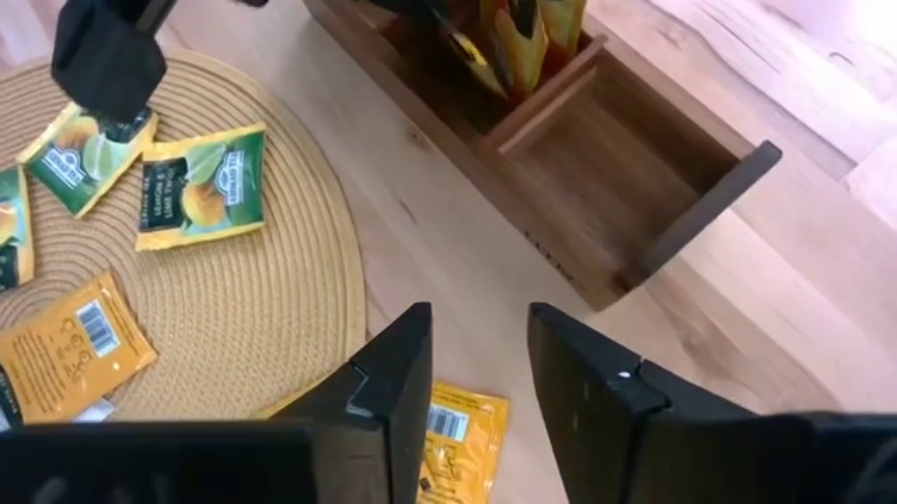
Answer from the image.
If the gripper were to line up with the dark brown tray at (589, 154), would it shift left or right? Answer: My answer: right.
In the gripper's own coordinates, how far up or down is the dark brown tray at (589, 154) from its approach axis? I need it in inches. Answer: You'd move 0.9in up.
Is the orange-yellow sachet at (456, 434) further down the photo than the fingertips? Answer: Yes.
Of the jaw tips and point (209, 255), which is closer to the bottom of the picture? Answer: The jaw tips are nearer the bottom of the picture than point (209, 255).
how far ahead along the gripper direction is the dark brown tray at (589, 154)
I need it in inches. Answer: 5.2in more.
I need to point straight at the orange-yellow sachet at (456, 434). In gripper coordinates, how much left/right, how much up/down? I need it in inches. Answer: The gripper should go 0.3in left and 3.6in down.
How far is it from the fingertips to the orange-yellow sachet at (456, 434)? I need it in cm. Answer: It's 11.4cm.
